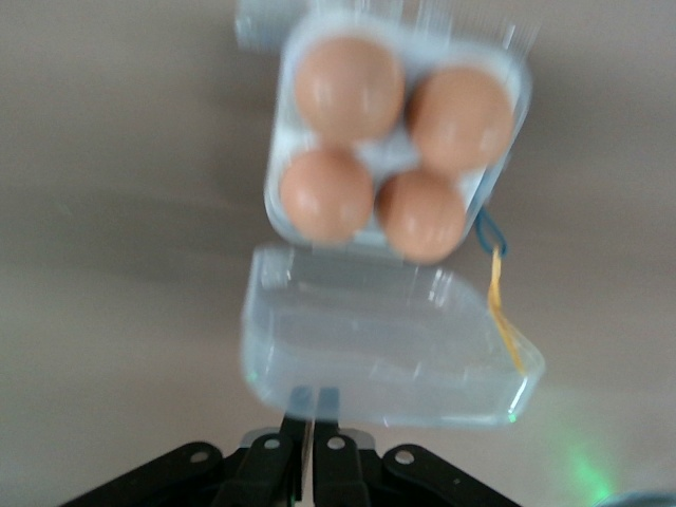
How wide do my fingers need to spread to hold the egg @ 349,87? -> 43 millimetres.
